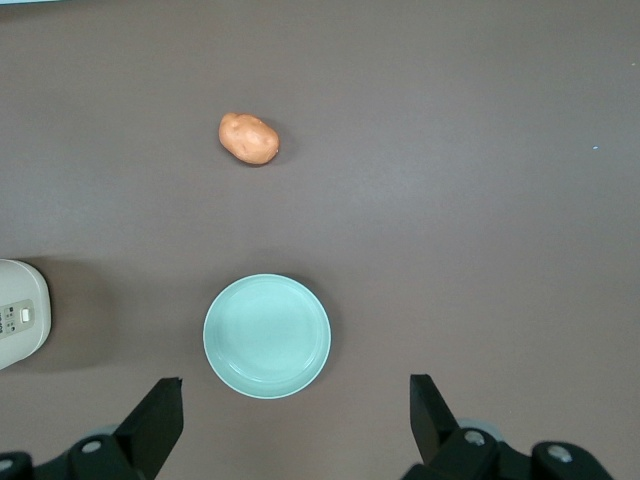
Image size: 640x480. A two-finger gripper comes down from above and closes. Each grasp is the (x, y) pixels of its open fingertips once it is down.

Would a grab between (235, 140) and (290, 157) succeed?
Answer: No

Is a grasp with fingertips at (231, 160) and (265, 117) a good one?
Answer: Yes

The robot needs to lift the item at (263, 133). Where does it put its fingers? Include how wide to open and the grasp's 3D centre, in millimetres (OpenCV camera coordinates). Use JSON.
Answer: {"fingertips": [[235, 164], [264, 116]], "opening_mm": 85, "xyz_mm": [-114, -152, 584]}

